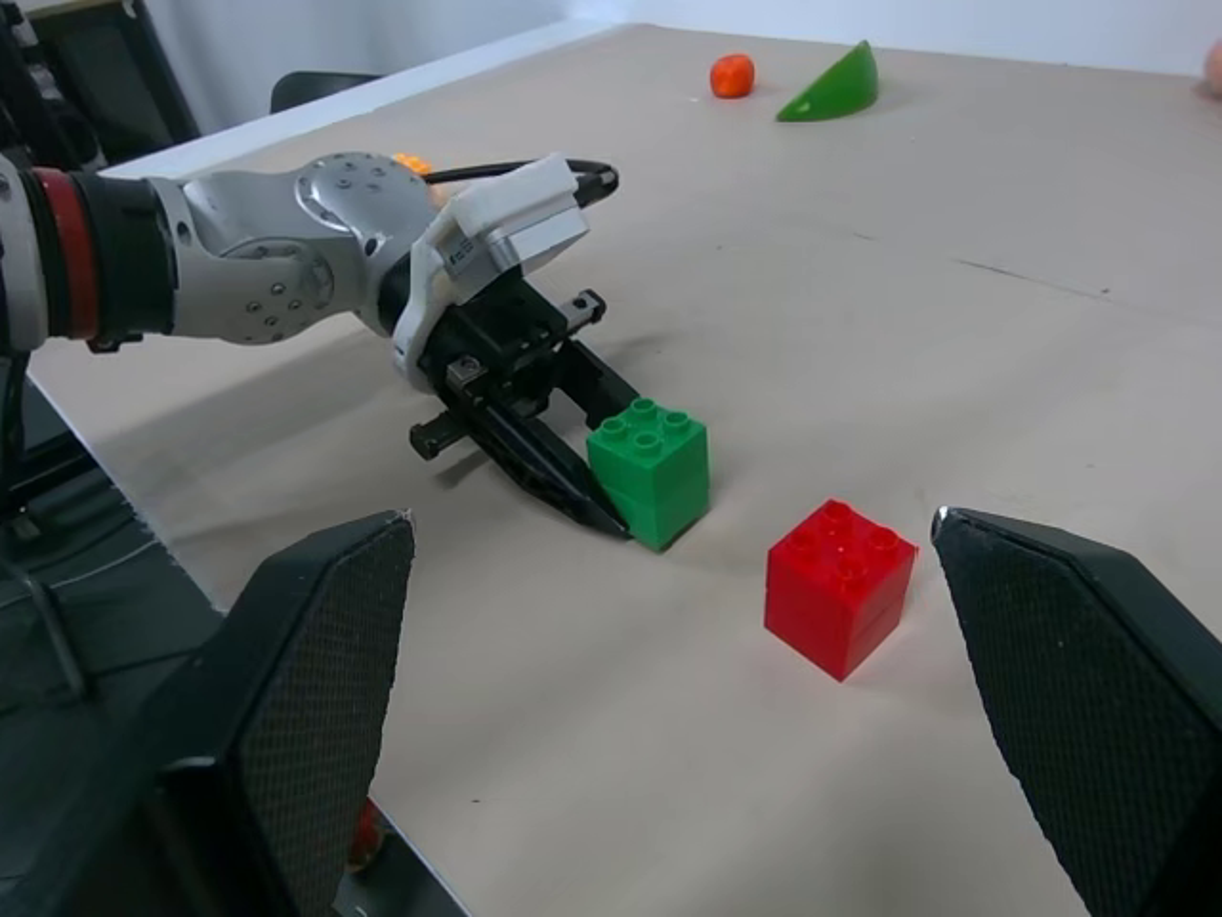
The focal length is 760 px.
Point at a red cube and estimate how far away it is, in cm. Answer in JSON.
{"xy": [837, 583], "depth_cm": 21.0}
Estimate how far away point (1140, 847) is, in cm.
6.4
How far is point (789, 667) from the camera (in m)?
0.228
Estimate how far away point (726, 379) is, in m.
0.345
